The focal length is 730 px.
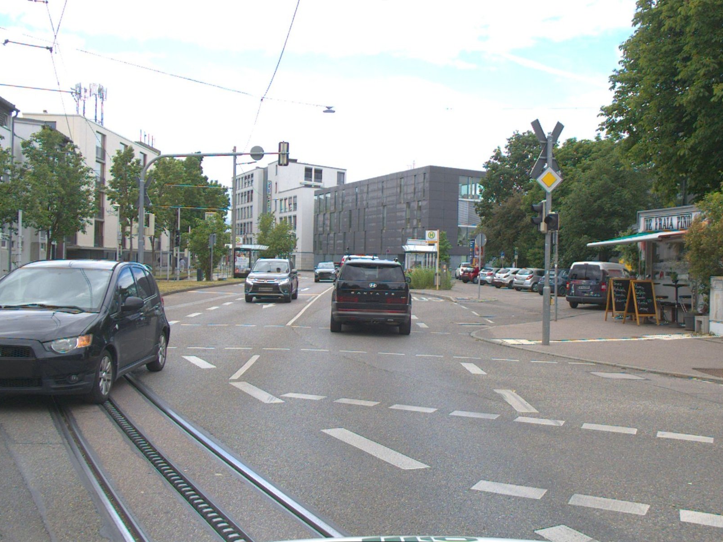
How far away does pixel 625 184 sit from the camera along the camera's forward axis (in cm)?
4369

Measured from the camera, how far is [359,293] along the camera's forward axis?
1597cm

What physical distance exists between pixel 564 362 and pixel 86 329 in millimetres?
8576

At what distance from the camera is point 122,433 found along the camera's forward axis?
6776mm

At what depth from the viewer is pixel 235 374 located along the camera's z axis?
10456mm

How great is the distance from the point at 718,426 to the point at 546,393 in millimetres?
2256

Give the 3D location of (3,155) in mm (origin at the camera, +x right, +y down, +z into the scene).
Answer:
(-20089, -6212, 41543)

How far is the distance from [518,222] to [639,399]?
5140cm

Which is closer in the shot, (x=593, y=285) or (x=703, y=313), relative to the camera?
(x=703, y=313)

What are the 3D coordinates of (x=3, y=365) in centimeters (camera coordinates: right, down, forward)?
(-377, 95, 781)

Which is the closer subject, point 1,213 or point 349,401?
point 349,401

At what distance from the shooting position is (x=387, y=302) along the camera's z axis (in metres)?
15.9

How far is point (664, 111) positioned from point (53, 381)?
76.3 ft

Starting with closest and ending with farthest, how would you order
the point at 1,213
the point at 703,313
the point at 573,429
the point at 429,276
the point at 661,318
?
the point at 573,429
the point at 703,313
the point at 661,318
the point at 1,213
the point at 429,276

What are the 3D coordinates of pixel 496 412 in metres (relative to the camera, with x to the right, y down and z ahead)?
(1.49, 1.49, 8.03)

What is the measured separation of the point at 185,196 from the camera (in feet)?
242

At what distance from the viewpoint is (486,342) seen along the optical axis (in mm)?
16320

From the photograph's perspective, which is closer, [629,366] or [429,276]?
[629,366]

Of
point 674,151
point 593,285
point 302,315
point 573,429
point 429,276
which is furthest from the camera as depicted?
point 429,276

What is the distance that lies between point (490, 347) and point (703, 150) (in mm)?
12997

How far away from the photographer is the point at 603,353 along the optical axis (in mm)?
14302

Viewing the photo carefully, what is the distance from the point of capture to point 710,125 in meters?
22.5

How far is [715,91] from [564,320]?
24.9 feet
